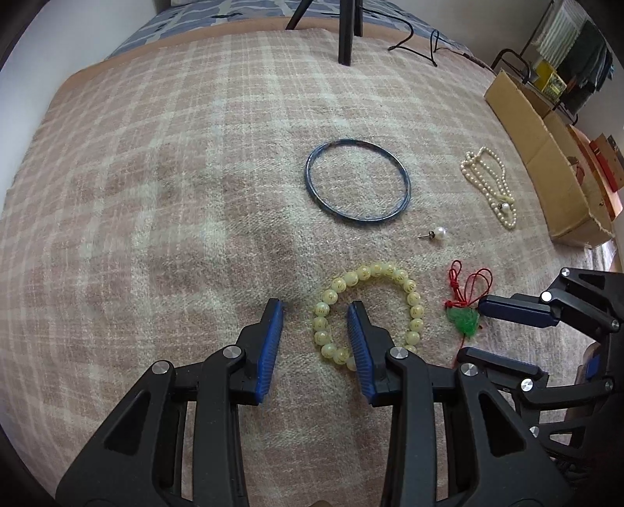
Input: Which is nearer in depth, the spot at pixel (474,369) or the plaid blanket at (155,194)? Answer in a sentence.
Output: Of the spot at pixel (474,369) and the plaid blanket at (155,194), the one in front from the camera's view is the spot at pixel (474,369).
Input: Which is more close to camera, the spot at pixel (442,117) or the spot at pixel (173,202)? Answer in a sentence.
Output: Looking at the spot at pixel (442,117) and the spot at pixel (173,202), what sits nearer the lens is the spot at pixel (173,202).
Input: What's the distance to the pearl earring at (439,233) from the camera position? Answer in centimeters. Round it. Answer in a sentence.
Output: The pearl earring at (439,233) lies at roughly 14 cm from the camera.
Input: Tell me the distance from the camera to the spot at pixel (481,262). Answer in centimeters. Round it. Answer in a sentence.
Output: The spot at pixel (481,262) lies at roughly 14 cm from the camera.
